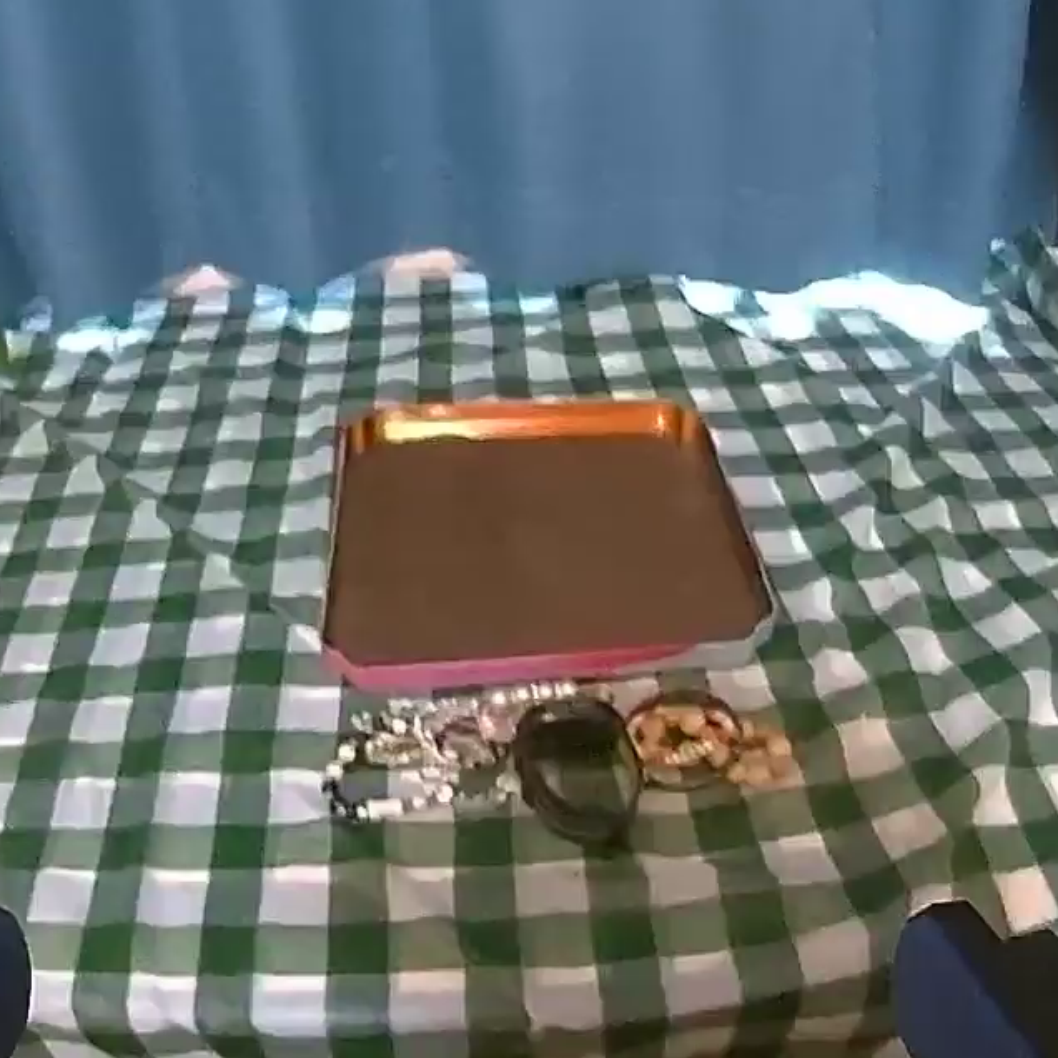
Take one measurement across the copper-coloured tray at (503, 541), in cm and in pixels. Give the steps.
True span ≈ 25.9 cm
Edge pixels: (332, 555), (741, 524)
Apparent span = √((741 - 332)² + (555 - 524)²) = 410 px
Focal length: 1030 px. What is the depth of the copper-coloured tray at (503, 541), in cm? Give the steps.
Distance from the camera = focal length × true span / apparent span = 1030 × 25.9 / 410 = 65.1 cm
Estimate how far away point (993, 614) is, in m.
0.547
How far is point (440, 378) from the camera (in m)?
0.770
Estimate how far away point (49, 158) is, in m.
0.743
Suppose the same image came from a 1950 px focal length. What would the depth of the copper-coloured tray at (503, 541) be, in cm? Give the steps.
Distance from the camera = focal length × true span / apparent span = 1950 × 25.9 / 410 = 123.2 cm
